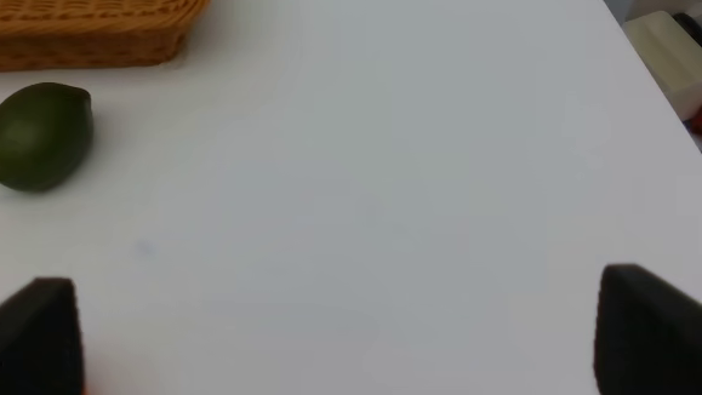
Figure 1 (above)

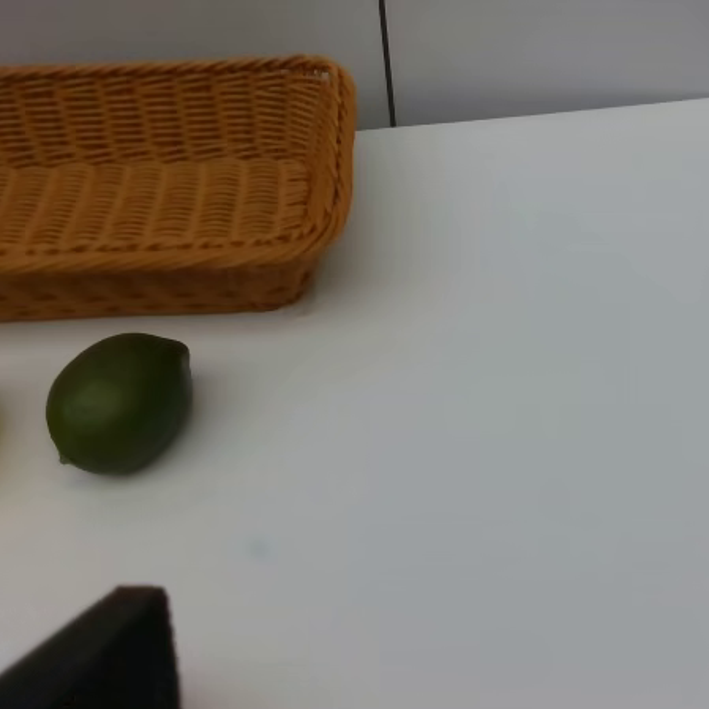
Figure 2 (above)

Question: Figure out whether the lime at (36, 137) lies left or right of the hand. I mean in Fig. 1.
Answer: left

